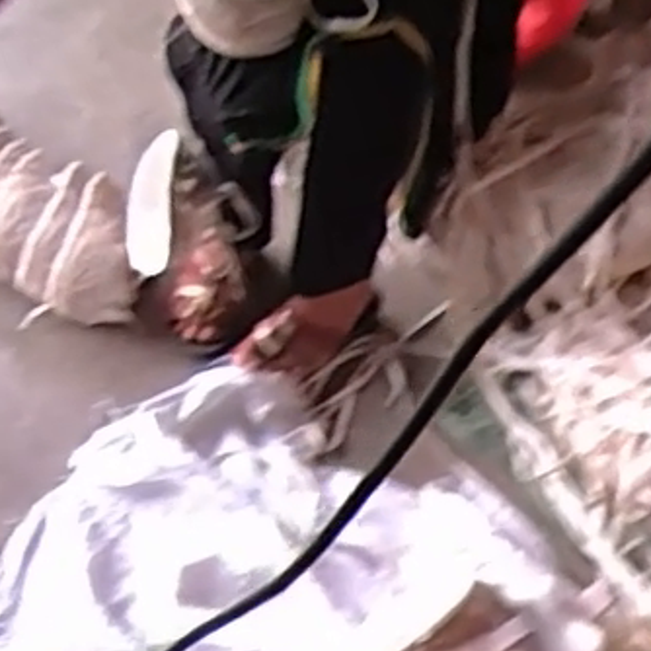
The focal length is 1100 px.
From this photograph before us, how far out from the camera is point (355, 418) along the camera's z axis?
51.46 inches

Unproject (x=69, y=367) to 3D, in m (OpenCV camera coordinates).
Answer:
(-0.296, 0.049, 1.267)

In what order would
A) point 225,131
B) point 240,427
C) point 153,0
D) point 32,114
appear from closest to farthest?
point 225,131 < point 240,427 < point 32,114 < point 153,0

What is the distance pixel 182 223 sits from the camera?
1129 mm

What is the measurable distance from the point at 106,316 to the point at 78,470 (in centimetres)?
19.4

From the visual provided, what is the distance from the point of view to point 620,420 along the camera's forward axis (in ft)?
3.821

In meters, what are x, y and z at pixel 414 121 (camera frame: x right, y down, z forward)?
(0.088, -0.202, 1.098)

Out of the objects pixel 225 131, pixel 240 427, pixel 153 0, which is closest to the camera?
pixel 225 131

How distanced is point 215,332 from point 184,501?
22.8 cm

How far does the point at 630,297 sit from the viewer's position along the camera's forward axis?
48.93 inches

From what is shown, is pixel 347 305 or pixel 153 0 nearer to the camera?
pixel 347 305

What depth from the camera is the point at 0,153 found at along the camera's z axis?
127.6 centimetres

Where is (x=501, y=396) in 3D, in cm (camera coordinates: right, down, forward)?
(20.6, 8.3, 128.3)

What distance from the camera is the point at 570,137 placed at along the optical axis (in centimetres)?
114.8

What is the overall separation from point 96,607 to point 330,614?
0.231 metres

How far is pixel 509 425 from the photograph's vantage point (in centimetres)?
126.0

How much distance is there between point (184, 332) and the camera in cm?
128.4

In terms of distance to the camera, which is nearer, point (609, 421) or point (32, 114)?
point (609, 421)

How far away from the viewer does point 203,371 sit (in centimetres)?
124.2

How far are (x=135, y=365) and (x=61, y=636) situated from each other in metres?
0.345

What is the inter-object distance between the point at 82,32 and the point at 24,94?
6.34 inches

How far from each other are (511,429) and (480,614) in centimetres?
65.8
